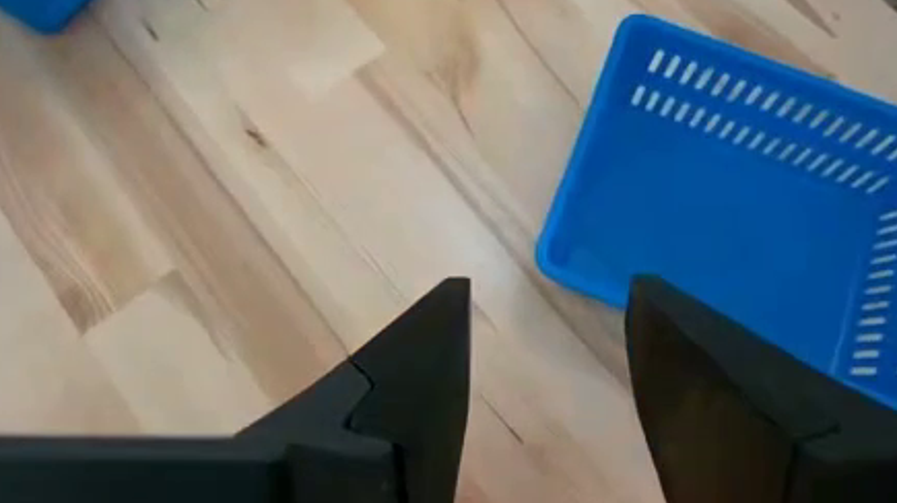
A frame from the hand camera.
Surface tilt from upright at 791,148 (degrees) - 10°
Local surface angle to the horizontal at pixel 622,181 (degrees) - 1°
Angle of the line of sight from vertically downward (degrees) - 15°
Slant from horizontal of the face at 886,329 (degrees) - 80°
